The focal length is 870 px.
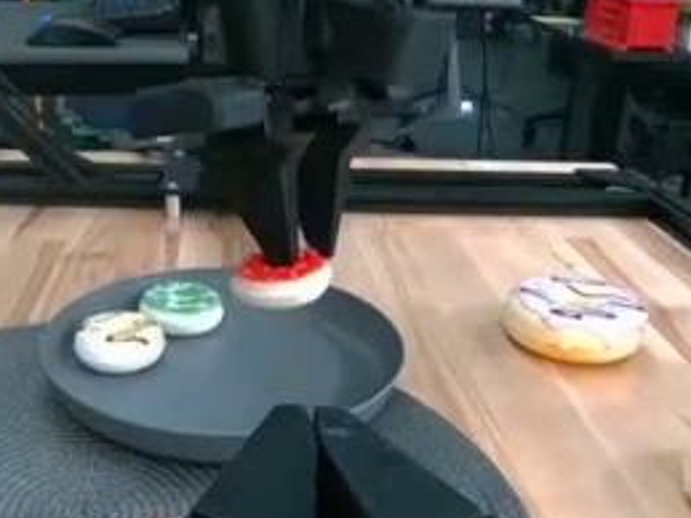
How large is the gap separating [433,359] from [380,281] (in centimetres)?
11.7

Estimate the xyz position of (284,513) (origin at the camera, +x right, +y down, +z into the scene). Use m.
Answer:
(-0.005, 0.022, 0.074)

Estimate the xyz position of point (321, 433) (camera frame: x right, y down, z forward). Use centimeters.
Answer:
(-0.3, 1.9, 9.5)

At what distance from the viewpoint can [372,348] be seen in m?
0.487

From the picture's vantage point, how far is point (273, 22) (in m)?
0.397

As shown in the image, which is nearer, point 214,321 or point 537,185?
point 214,321

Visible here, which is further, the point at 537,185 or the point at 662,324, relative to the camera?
the point at 537,185

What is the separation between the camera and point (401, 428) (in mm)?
435

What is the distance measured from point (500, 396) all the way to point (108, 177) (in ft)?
1.344

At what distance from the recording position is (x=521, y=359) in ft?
1.734

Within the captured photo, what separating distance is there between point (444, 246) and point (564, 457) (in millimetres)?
289

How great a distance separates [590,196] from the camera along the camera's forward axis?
32.07 inches

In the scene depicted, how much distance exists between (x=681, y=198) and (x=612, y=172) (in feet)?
0.255

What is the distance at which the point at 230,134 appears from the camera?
39.6 cm

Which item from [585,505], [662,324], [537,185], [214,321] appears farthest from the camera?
[537,185]

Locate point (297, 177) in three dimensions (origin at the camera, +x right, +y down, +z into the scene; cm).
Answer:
(-2.6, -4.2, 45.1)

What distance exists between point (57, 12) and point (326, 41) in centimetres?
103.0

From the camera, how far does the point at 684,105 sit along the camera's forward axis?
115.75 inches

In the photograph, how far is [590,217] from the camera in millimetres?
803

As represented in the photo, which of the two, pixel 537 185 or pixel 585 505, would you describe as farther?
pixel 537 185

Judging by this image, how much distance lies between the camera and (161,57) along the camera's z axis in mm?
1089

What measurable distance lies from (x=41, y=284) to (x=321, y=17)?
0.935ft

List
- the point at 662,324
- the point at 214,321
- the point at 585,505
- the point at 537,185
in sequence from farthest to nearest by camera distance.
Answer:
1. the point at 537,185
2. the point at 662,324
3. the point at 214,321
4. the point at 585,505
